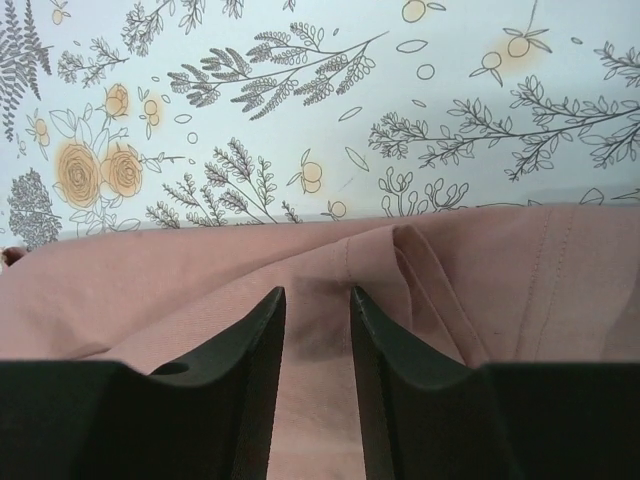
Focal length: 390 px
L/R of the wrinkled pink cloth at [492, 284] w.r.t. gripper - right
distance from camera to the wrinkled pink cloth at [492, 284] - 14.4 centimeters
